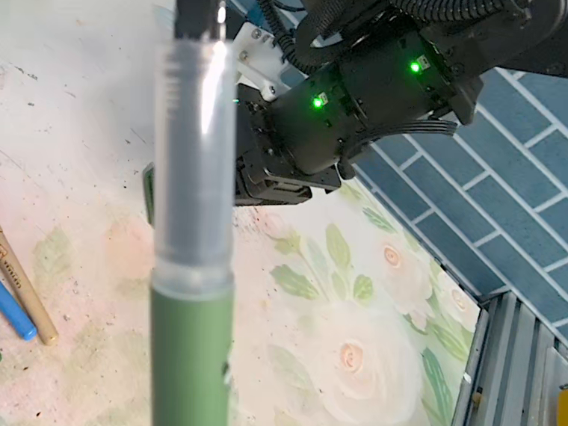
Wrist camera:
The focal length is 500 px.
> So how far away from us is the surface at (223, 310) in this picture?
2.7 inches
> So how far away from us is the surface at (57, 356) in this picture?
12.3 inches
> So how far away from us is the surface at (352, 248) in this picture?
21.9 inches
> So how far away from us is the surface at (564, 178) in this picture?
23.8 inches
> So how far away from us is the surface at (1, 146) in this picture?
13.8 inches
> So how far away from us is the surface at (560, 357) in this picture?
26.9 inches
